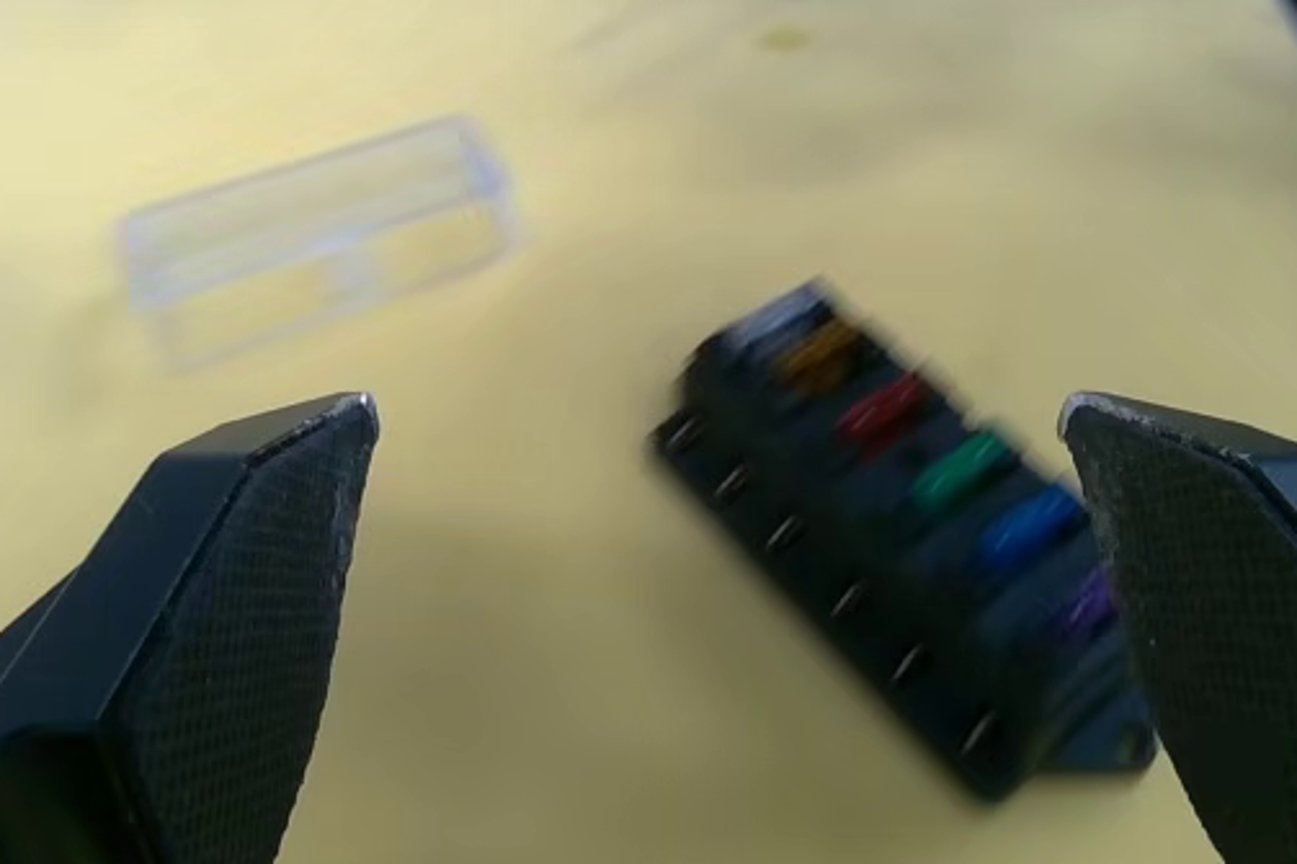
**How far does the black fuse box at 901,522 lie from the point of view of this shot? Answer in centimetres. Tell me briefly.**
16.7 centimeters from the camera.

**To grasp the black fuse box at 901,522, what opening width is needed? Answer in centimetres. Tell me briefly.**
Close to 4.4 centimeters.

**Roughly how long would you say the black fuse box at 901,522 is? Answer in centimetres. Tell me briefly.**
It measures roughly 9.9 centimeters.

